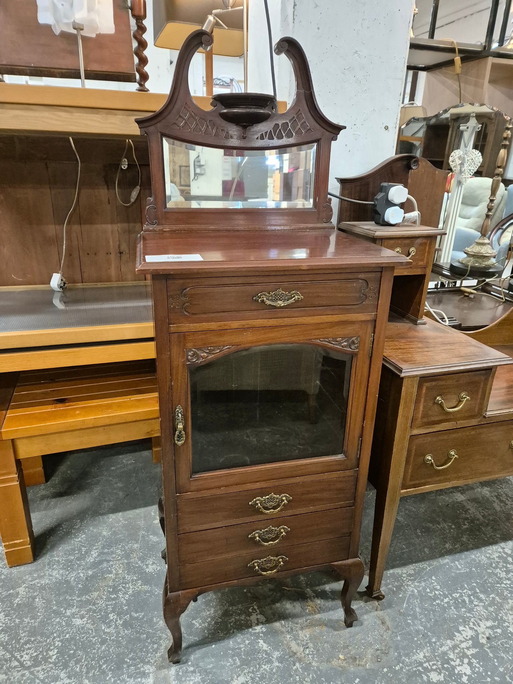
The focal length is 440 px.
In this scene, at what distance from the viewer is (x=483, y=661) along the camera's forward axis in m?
1.09

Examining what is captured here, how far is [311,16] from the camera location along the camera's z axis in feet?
4.02

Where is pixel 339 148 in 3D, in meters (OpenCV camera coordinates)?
(0.26, -0.60, 1.37)

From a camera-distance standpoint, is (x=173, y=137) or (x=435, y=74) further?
(x=435, y=74)

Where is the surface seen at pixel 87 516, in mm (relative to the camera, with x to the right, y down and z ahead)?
(-581, 602, 1505)

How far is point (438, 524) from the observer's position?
1.52m

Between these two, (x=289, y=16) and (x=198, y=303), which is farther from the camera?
(x=289, y=16)

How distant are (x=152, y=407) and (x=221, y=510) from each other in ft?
1.51

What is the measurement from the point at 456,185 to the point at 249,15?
93 cm

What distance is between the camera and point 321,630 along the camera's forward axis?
3.80 ft

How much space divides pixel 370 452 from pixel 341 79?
42.3 inches

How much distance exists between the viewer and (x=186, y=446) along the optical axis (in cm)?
91

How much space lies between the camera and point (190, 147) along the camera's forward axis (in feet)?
3.58

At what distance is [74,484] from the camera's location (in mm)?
1655

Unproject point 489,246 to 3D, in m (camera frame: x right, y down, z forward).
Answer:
(0.85, -0.35, 1.59)

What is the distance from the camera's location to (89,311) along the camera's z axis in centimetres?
138

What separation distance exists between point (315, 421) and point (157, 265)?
512mm

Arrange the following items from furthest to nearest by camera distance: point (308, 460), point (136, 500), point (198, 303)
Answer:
point (136, 500), point (308, 460), point (198, 303)

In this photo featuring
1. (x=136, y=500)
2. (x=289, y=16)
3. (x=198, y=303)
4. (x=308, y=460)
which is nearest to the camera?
(x=198, y=303)

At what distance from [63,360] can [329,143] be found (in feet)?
3.08

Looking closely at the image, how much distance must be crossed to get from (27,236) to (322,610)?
4.96 ft

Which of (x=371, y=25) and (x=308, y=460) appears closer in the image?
(x=308, y=460)

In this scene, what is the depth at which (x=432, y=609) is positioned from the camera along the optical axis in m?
1.22
